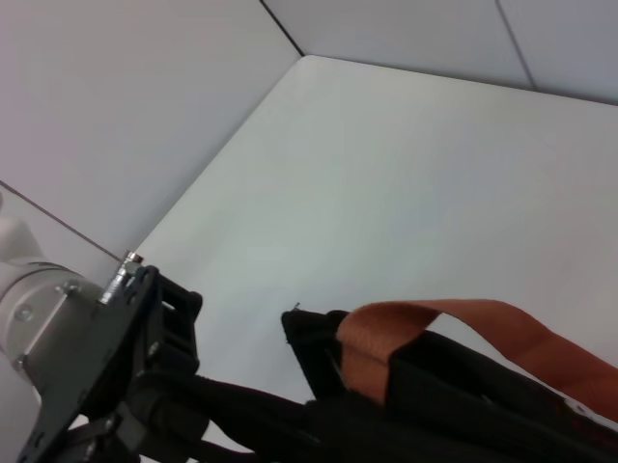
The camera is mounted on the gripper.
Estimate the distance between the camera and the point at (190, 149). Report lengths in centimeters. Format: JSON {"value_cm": 89}
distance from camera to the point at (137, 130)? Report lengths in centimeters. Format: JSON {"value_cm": 83}
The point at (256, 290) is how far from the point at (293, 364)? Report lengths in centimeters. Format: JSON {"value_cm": 12}
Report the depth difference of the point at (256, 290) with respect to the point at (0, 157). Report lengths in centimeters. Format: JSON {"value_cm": -11}
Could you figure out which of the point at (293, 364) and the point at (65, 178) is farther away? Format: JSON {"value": "point at (65, 178)"}
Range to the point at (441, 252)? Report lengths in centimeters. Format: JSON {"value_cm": 52}
